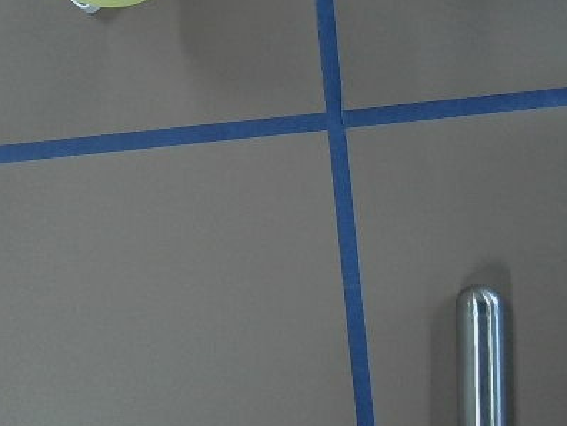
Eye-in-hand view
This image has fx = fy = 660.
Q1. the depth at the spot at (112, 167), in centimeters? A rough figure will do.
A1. Maybe 36 cm.

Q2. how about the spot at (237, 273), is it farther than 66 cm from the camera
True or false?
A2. False

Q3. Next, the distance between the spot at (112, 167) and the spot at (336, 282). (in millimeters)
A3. It's about 139 mm.

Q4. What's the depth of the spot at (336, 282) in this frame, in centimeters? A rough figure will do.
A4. Its depth is about 37 cm.

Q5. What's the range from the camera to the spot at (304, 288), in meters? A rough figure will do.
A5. Maybe 0.37 m.

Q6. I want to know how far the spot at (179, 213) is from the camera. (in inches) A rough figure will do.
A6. Its depth is about 14 in.

